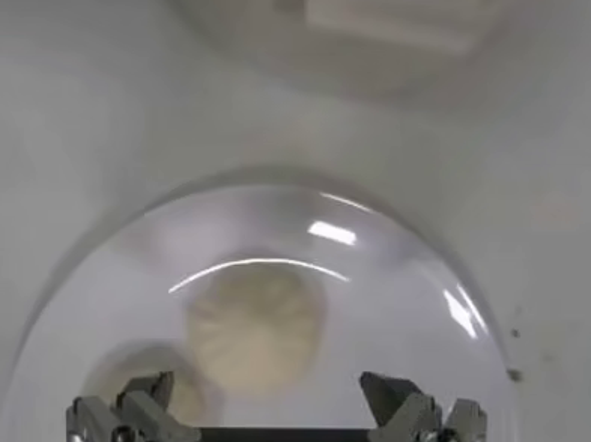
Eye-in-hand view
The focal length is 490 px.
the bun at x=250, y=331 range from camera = 30.7 cm.
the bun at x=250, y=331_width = 8.5 cm.
